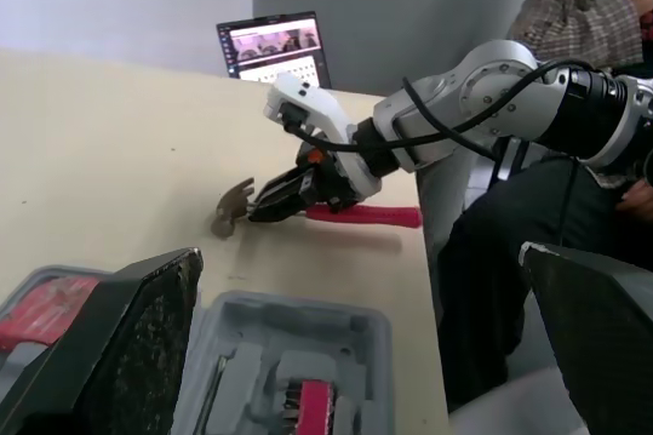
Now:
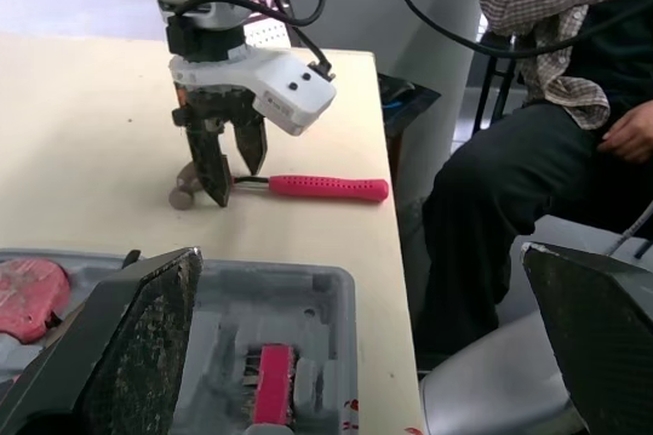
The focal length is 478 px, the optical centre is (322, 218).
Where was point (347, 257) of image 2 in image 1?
[382, 299]
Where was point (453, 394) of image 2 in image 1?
out of view
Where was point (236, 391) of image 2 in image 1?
[277, 424]
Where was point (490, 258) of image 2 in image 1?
[503, 308]
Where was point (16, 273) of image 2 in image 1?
[70, 290]
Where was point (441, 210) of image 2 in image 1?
[458, 256]
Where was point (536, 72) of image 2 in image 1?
hidden
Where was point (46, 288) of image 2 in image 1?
hidden
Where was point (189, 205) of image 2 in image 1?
[230, 234]
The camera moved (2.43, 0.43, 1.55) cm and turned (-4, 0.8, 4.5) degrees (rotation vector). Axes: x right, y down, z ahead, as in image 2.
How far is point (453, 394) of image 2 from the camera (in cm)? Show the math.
In image 1: out of view, so can't triangulate
Depth by eye ≈ 39.3 cm
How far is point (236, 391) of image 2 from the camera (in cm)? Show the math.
In image 1: (277, 424)
Lens distortion: small
Corrected for the turn = (277, 424) rotated by (4, -0.8, -4.5) degrees = (286, 389)
Disparity in x = 286 - 236 = 50 px
Pixels from centre = 286 - 322 = -36 px
Depth = (focal length * move right - pixels from centre * move ahead) / disparity = (478 * 2.43 - (-36) * 1.55) / 50 = (1161.54 - (-55.8)) / 50 = 1217.34 / 50 = 24.3 cm
